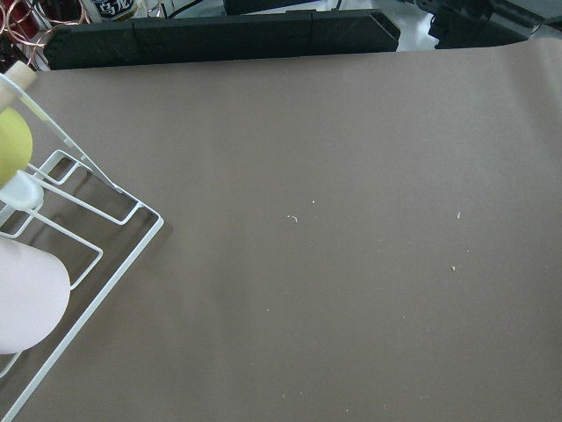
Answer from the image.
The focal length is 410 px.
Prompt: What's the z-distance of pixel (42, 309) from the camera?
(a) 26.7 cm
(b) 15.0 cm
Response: a

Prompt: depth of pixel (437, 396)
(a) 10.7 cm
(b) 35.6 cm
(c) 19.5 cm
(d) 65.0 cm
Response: b

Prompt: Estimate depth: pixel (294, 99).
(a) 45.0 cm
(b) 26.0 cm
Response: a

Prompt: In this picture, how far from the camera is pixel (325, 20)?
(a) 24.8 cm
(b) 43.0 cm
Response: b

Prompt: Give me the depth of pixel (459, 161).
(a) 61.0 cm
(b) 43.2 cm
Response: b

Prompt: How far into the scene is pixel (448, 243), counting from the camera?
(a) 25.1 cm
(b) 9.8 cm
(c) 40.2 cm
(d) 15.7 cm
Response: c

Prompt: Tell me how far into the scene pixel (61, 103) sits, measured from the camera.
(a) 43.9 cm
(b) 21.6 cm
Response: a

